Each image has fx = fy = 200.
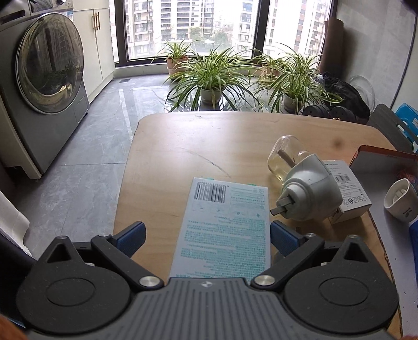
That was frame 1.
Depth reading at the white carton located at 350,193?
Close to 17.8 cm.

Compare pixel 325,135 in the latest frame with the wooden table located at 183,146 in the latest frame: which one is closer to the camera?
The wooden table located at 183,146 in the latest frame is the nearer one.

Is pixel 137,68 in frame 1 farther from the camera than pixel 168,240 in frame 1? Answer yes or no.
Yes.

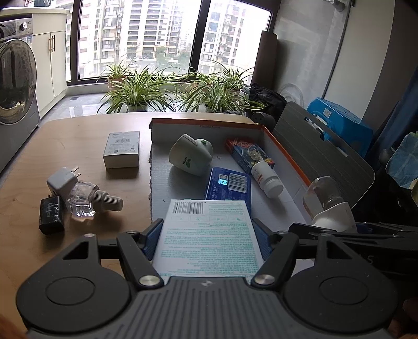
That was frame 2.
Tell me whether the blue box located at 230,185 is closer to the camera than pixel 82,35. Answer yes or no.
Yes.

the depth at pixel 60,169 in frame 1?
The camera is 69.1 cm from pixel 60,169 in frame 1.

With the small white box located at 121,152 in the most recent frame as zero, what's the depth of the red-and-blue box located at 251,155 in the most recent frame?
Roughly 5.9 cm farther from the camera.

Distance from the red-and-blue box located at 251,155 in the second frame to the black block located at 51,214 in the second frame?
Somewhere around 30.0 cm.

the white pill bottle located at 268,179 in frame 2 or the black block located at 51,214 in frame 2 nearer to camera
The black block, it seems.

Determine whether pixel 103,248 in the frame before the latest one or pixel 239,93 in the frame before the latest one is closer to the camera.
Pixel 103,248 in the frame before the latest one is nearer.

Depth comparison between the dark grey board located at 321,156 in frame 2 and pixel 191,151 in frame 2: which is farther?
That's the dark grey board located at 321,156 in frame 2.

